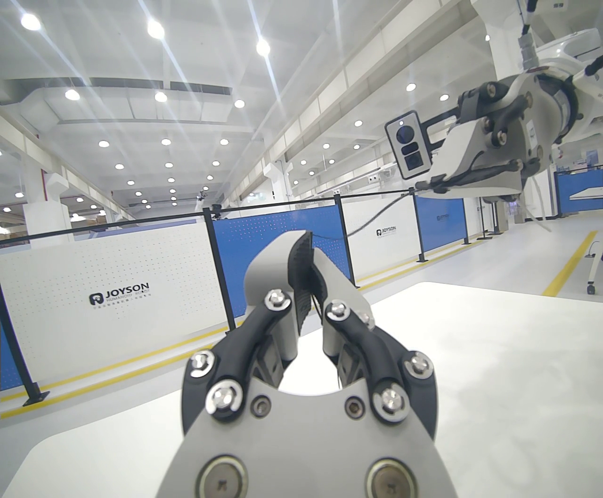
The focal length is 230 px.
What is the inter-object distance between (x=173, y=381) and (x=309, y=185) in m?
5.654

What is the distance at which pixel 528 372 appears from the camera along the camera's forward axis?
0.290 m

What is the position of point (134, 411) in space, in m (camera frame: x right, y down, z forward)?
(-0.299, 0.280, 0.366)

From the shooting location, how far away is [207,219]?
72.83 inches

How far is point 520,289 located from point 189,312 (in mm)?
2732

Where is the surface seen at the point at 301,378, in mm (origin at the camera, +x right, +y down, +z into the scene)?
(-9, 223, 385)

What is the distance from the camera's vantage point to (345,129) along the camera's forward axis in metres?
5.555

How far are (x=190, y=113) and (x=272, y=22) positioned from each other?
2.521 metres

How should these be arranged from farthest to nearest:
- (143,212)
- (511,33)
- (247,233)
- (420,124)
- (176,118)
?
(143,212) > (176,118) > (511,33) > (247,233) > (420,124)

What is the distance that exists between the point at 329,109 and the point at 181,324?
5157 mm

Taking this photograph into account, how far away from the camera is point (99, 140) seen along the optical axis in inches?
185.87

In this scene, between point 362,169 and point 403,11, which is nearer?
point 403,11

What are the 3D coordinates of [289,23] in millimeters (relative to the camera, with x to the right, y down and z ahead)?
(-308, -3986, 3758)

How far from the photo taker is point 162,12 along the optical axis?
305.7cm

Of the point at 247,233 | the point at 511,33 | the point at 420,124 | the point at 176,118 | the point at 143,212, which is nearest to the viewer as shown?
the point at 420,124

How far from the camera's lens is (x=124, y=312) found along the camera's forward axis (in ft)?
5.590

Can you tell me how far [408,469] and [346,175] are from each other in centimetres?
626.1

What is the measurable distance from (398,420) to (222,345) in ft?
0.184

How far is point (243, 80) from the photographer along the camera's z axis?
4536 mm

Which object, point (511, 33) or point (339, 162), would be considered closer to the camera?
point (511, 33)

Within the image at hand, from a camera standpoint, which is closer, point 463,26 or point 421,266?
point 421,266

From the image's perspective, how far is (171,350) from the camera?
6.149ft

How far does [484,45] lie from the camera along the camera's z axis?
349.8 centimetres
